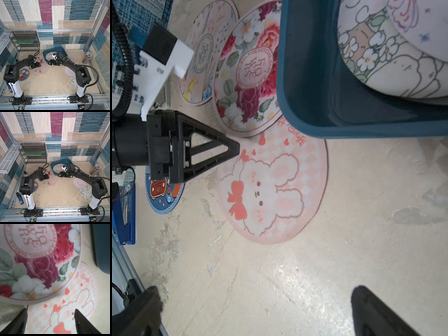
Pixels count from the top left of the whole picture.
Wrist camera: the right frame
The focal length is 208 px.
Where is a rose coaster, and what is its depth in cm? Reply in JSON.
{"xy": [208, 51], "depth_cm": 37.9}
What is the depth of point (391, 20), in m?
0.17
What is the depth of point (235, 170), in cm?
31.6
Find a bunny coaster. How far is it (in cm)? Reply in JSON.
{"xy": [271, 189], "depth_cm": 27.0}
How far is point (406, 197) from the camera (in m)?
0.18
